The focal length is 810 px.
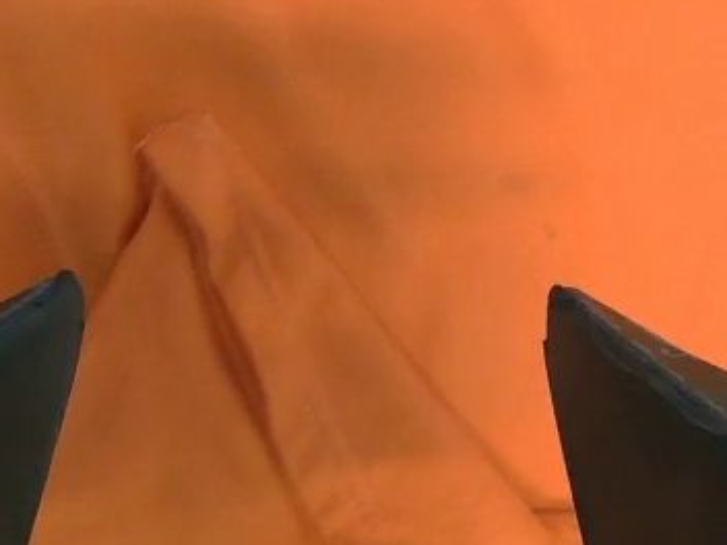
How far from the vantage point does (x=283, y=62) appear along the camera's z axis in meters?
0.218

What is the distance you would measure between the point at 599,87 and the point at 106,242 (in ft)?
0.548

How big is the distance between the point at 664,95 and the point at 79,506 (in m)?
0.229

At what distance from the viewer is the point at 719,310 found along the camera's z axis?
31.6cm

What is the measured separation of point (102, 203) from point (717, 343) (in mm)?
238

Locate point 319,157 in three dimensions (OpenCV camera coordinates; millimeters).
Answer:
(-13, -33, 228)

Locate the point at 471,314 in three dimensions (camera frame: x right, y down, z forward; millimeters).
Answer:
(35, 13, 263)

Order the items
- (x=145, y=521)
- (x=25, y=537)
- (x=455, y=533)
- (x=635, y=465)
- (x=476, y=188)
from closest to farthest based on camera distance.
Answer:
(x=635, y=465), (x=25, y=537), (x=145, y=521), (x=476, y=188), (x=455, y=533)

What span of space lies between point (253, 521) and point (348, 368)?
5.2 centimetres

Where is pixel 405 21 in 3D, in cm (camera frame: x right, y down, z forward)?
(1.2, -7.3, 23.1)

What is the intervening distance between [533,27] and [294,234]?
0.102m

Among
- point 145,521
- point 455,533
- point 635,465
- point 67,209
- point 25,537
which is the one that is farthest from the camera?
point 455,533

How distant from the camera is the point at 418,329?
25.5 cm

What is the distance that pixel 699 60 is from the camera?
28.6 cm

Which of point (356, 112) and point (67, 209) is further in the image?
point (356, 112)

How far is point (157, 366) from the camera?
219mm

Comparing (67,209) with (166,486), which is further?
(166,486)

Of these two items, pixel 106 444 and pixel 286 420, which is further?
pixel 286 420

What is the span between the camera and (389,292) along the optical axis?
9.75 inches

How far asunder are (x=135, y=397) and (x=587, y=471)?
132mm

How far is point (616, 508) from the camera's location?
11.4cm

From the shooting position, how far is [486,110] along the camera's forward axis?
0.250 metres

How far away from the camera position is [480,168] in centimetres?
25.3
